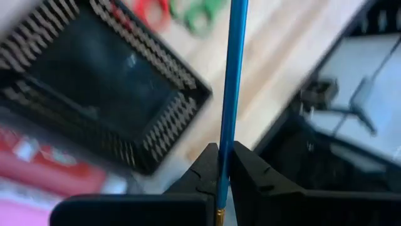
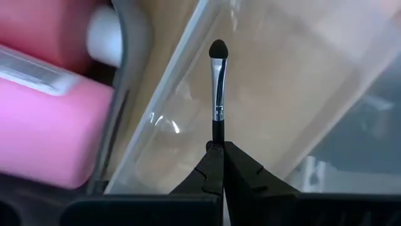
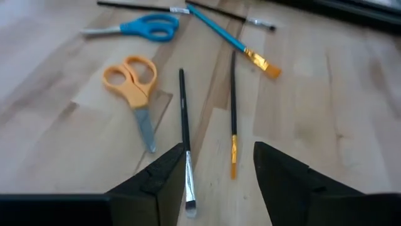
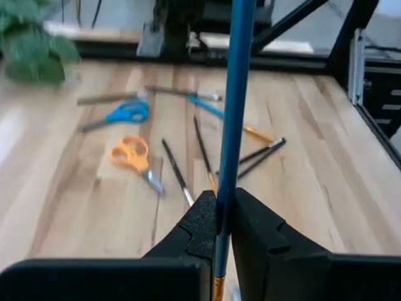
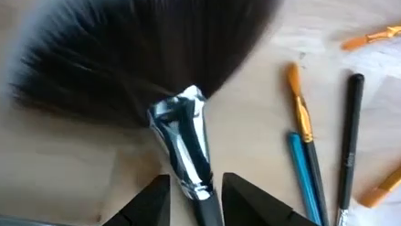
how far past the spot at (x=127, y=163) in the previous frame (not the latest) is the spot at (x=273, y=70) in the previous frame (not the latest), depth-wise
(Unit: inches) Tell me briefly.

Approximately 9.3 in.

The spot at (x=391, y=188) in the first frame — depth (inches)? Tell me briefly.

About 13.3 in from the camera.

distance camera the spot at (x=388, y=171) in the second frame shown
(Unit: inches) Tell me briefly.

Close to 7.1 in.

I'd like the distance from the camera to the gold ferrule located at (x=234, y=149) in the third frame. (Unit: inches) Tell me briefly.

7.2 in.

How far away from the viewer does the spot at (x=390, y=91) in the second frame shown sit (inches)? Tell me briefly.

Its depth is about 5.8 in.

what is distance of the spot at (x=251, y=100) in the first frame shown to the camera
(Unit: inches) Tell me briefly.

About 12.4 in.

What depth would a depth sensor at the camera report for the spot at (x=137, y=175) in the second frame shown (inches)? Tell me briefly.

Estimated at 7.1 in.

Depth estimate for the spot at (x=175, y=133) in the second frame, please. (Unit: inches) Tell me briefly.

It's roughly 6.4 in from the lens.

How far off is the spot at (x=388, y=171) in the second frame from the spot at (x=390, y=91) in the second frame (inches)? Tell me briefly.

I'd say 3.2 in.

